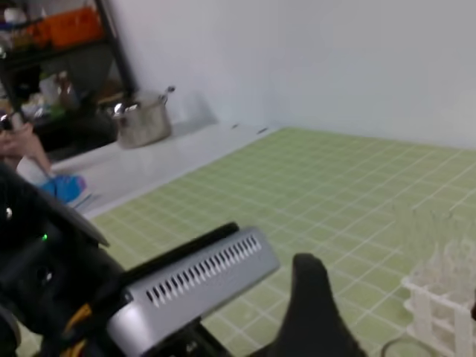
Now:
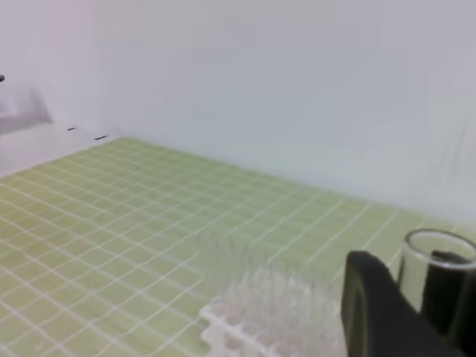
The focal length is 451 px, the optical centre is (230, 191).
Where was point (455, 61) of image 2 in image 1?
out of view
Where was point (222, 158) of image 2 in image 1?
[390, 136]
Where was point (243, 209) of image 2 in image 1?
[423, 184]
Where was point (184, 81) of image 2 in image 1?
[344, 62]
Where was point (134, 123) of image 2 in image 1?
[294, 112]
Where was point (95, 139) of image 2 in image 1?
[258, 133]
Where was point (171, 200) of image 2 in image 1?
[343, 181]
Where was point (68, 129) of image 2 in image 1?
[232, 127]
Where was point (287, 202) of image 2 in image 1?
[473, 173]
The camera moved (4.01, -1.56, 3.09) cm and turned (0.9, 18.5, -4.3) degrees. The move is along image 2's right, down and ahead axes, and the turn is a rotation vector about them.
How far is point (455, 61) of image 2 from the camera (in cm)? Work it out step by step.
In image 1: out of view, so can't triangulate
Depth by eye ≈ 64.2 cm
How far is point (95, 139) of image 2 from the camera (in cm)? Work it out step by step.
In image 1: (258, 133)
Lens distortion: small
With the camera's turn undone = (258, 133) rotated by (-0.9, -18.5, 4.3) degrees = (114, 135)
Parallax in x = 114 - 95 = 19 px
Pixels from centre = 114 - 230 = -116 px
Depth = (focal length × move right - pixels from centre × move ahead) / parallax = (451 × 4.01 - (-116) × 3.09) / 19 = (1808.51 - (-358.44)) / 19 = 2166.95 / 19 = 114.0 cm
